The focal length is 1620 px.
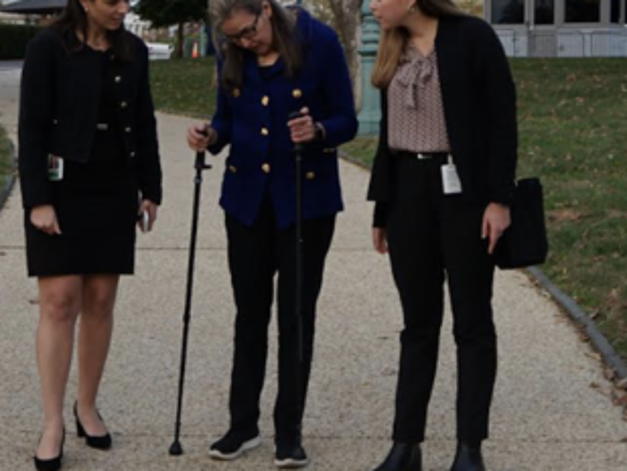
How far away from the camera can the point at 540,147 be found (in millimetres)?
16984

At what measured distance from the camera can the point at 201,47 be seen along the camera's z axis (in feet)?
199

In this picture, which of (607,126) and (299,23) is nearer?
(299,23)

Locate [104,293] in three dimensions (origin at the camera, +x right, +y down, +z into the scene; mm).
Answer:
(-800, 221, 6194)

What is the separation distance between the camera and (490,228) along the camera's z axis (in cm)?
560

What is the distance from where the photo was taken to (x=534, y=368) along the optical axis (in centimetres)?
796

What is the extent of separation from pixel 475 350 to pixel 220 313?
378 cm

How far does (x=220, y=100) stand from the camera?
6110 mm

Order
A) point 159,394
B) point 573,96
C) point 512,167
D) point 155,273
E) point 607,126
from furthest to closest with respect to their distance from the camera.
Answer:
1. point 573,96
2. point 607,126
3. point 155,273
4. point 159,394
5. point 512,167

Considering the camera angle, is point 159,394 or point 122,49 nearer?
point 122,49

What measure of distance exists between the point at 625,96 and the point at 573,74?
18.7 feet

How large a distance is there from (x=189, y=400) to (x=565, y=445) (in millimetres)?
1749

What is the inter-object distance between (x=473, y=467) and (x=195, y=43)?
5659cm

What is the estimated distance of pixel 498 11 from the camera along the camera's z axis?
47525 millimetres

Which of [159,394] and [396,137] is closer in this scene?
[396,137]

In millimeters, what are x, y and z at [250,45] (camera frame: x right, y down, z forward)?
(-227, -686, 5847)

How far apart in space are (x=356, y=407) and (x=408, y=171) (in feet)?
5.66

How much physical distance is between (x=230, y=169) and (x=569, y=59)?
28365mm

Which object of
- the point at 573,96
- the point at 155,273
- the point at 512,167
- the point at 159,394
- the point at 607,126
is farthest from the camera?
the point at 573,96

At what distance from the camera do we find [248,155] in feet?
19.7

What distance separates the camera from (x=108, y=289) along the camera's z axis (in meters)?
6.19

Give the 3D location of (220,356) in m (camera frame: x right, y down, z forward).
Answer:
(-0.48, 0.62, 8.27)

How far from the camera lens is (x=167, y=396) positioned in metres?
7.33
